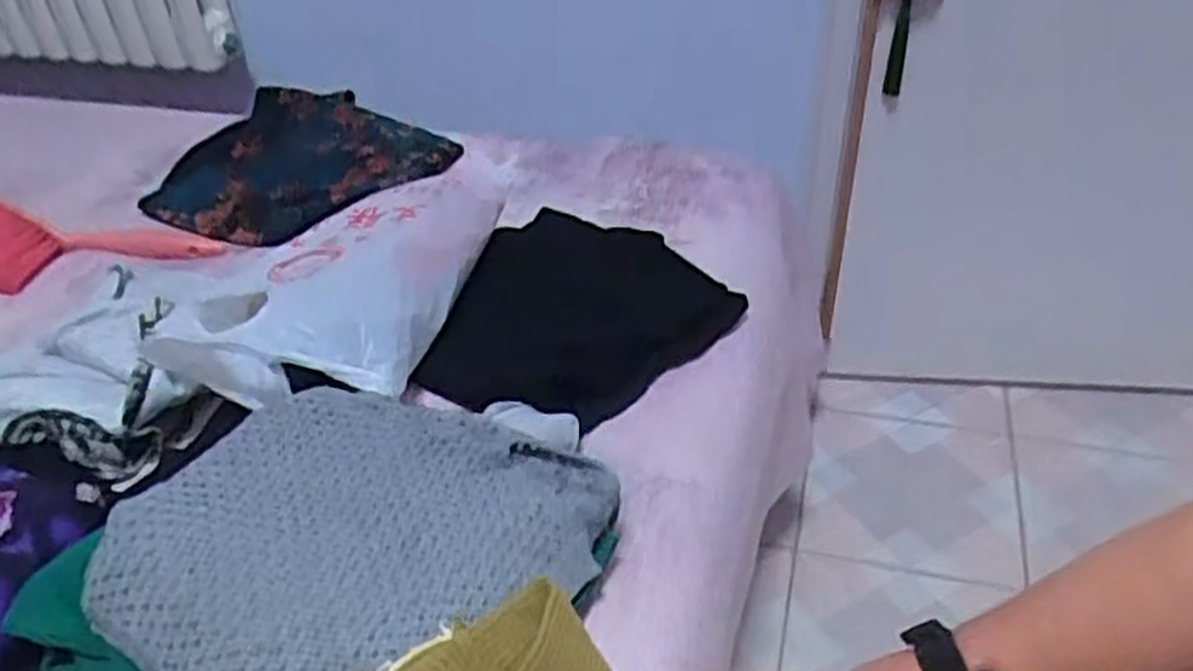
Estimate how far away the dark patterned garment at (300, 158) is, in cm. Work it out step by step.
Opposite edges: (138, 205), (463, 149)
Physical size: about 42.8 cm
Size in the image = sqrt((463 - 138)^2 + (205 - 149)^2) = 330 px
Focal length: about 910 px
Distance from the camera = focal length * physical size / size in the image = 910 * 42.8 / 330 = 118.0 cm
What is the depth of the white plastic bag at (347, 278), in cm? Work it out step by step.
Opposite edges: (156, 367), (510, 169)
Physical size: about 37.9 cm
Size in the image = sqrt((510 - 156)^2 + (367 - 169)^2) = 406 px
Distance from the camera = focal length * physical size / size in the image = 910 * 37.9 / 406 = 84.9 cm
